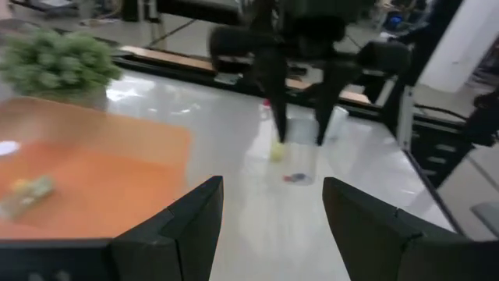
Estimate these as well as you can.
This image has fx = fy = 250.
<question>What lateral offset do the fingertips have to make up to be aligned with the orange tray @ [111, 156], in inches?</question>
<answer>Looks like 9 in left.</answer>
